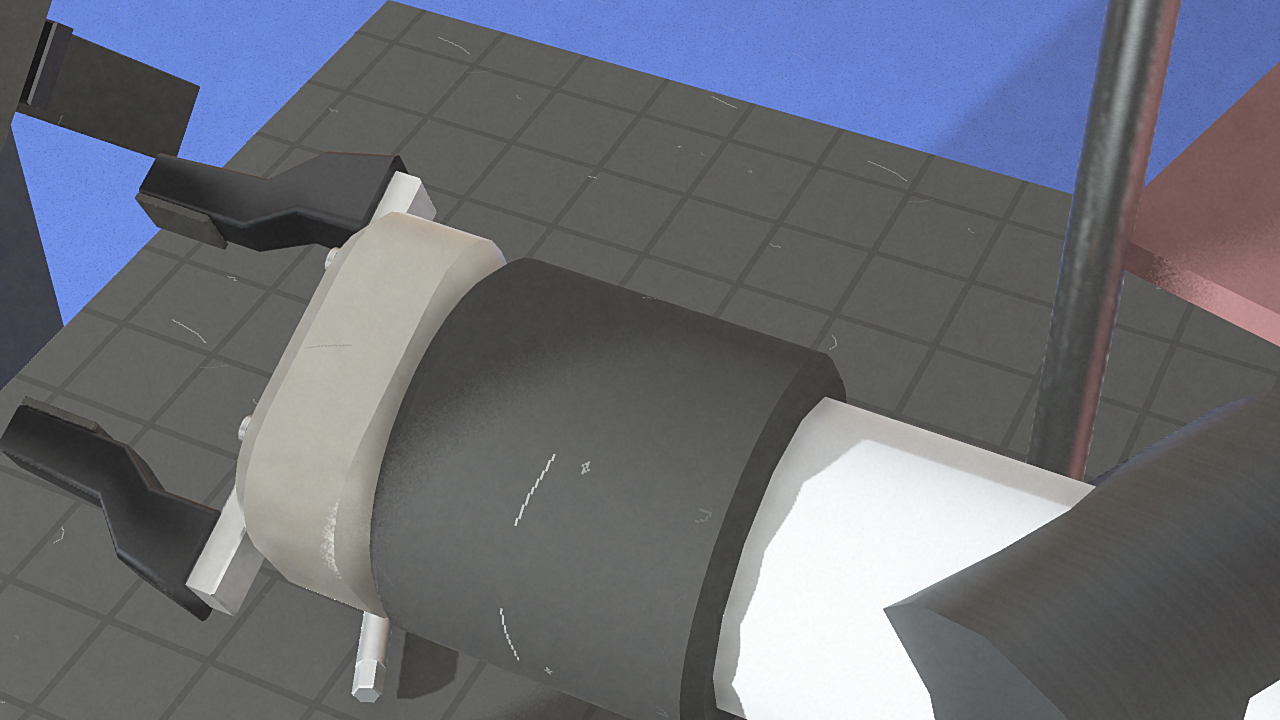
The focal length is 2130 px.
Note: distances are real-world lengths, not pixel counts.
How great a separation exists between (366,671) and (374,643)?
0.010m

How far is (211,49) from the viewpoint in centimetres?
241.6

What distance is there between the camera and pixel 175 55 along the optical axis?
240.8 cm

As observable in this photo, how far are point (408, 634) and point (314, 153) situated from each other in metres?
0.251

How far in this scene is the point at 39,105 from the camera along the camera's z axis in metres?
0.394

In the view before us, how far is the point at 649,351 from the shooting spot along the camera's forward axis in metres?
0.350

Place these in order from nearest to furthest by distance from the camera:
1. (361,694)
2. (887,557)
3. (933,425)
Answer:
(887,557), (361,694), (933,425)

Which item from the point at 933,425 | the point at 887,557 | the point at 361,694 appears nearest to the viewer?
the point at 887,557

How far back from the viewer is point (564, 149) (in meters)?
0.850

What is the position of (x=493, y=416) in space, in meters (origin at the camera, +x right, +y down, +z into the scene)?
(-0.024, 0.009, 0.346)

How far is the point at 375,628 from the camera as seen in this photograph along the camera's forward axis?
2.152 feet

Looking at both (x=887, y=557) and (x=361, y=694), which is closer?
(x=887, y=557)

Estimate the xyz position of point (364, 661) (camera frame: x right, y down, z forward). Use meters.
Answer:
(-0.084, 0.092, 0.647)

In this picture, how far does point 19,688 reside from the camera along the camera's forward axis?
2.161ft

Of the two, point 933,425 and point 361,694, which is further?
point 933,425

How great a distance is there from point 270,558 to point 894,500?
0.369 feet

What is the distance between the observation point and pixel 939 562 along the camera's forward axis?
0.332 metres

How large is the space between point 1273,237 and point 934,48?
6.688ft

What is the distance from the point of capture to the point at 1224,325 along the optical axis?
774mm

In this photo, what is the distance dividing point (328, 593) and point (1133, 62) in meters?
0.172

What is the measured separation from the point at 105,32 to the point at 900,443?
2227mm

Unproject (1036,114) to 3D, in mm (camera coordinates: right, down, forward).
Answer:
(433, -268, 2321)

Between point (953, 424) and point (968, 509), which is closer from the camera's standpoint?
point (968, 509)
